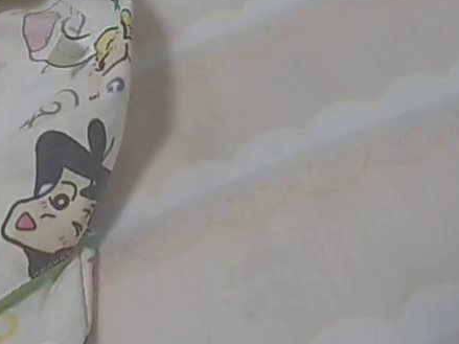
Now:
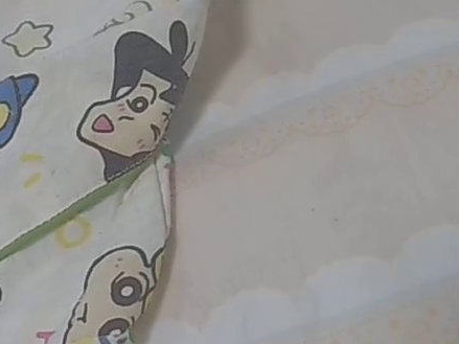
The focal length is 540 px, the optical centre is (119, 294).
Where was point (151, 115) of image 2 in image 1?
[72, 212]
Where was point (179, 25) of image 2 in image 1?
[97, 123]
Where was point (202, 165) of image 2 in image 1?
[123, 259]
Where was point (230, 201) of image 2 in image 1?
[149, 295]
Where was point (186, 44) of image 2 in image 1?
[105, 141]
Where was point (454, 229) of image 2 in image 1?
[365, 320]
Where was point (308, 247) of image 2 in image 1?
[222, 342]
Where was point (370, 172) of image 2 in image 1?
[284, 263]
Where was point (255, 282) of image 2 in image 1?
out of view
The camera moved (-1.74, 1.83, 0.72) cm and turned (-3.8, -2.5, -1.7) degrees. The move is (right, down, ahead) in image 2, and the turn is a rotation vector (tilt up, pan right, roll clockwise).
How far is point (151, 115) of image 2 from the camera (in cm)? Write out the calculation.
Match in image 1: (72, 212)
Lens distortion: small
Without the rotation = (72, 212) rotated by (3.8, 2.5, 1.7) degrees = (98, 174)
Shift in y = 174 − 115 = 59 px
Pixels from centre = 174 − 294 = -120 px
Depth = (focal length × move down − pixels from centre × move ahead) ÷ shift = (540 × 1.83 − (-120) × 0.72) ÷ 59 = (988.2 − (-86.4)) ÷ 59 = 1074.6 ÷ 59 = 18.2 cm
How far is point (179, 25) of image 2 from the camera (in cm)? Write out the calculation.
Match in image 1: (97, 123)
Lens distortion: too large to triangulate
Depth ≈ 16.8 cm
